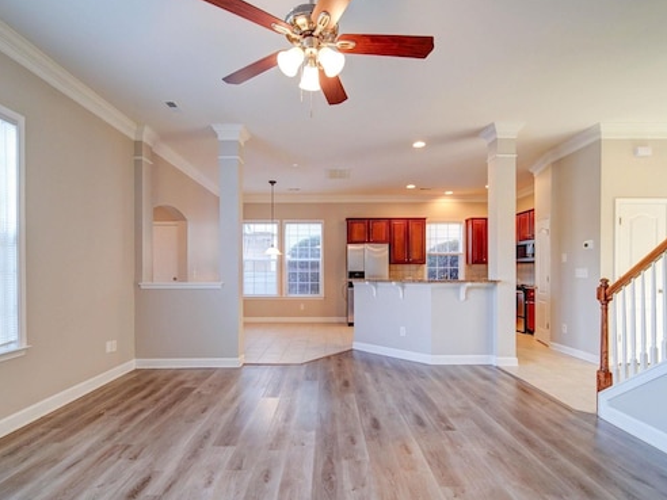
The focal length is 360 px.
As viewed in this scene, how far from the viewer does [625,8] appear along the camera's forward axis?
248 centimetres

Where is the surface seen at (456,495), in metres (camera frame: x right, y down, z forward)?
(0.64, 1.30, 1.81)

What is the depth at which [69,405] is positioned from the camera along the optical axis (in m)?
2.97

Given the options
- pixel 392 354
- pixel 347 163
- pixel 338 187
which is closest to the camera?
pixel 392 354

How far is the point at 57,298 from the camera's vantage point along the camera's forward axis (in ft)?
9.85

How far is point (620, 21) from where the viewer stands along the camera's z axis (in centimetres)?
259

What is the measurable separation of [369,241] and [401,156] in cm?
279

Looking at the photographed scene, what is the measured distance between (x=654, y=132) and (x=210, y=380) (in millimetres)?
5972

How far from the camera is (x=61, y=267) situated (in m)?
3.07

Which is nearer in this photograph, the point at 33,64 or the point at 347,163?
the point at 33,64

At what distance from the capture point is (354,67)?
10.1 ft

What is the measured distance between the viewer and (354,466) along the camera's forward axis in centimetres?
207

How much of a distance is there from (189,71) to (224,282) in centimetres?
226

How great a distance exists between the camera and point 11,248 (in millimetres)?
2591

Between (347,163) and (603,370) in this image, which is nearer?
(603,370)

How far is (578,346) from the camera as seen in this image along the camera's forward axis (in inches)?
187

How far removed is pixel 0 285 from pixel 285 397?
7.86 ft

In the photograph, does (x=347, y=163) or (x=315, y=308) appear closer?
(x=347, y=163)

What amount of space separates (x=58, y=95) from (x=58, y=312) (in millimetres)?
1896

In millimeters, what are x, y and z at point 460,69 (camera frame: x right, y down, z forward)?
(1060, -1506, 3149)

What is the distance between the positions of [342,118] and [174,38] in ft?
6.18

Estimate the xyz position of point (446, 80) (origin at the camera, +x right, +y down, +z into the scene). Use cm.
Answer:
(100, -150, 332)

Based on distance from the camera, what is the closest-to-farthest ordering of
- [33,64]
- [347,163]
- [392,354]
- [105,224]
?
[33,64] → [105,224] → [392,354] → [347,163]
